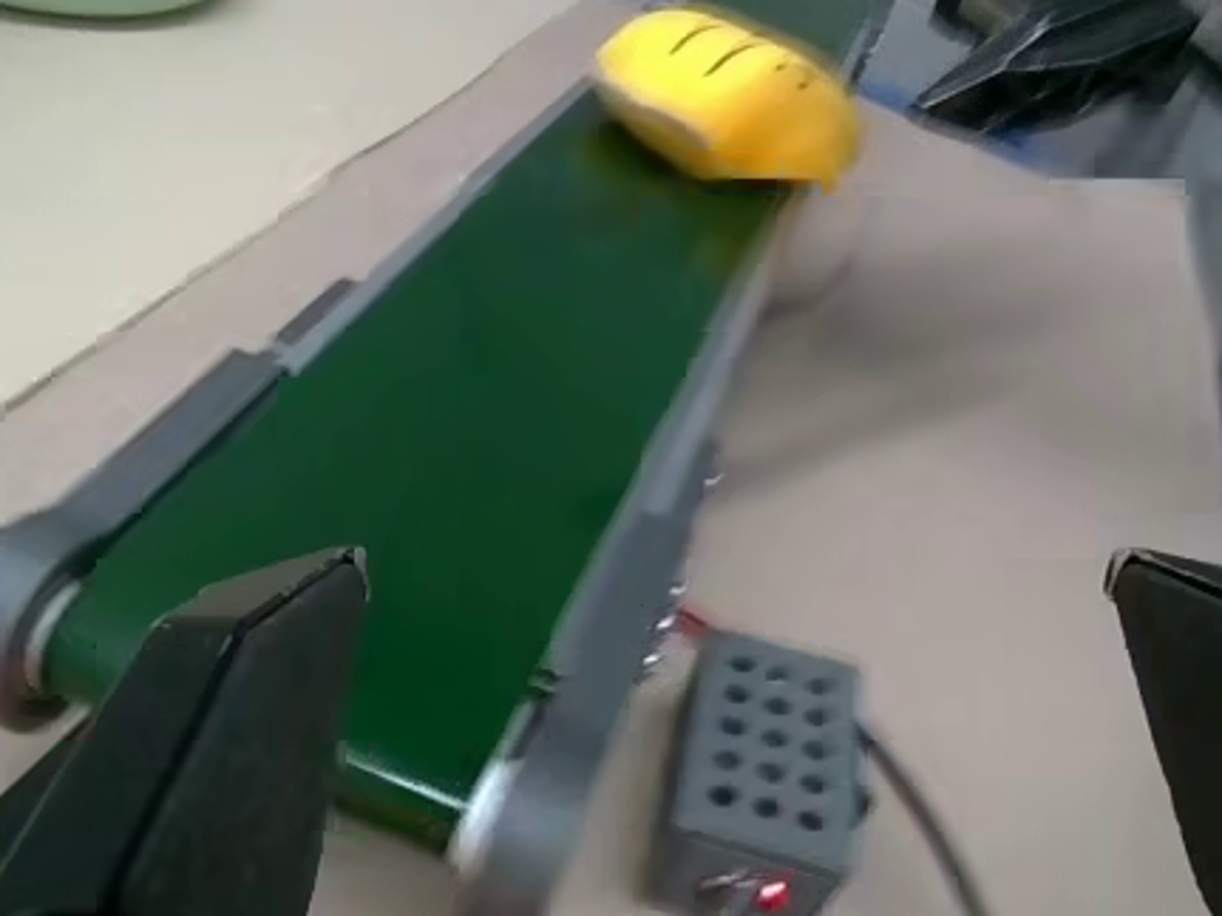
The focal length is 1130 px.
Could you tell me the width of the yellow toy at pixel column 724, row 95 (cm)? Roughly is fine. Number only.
5

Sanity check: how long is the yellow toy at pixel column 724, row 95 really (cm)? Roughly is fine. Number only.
8

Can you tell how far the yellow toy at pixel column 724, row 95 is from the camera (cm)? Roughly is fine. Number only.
32

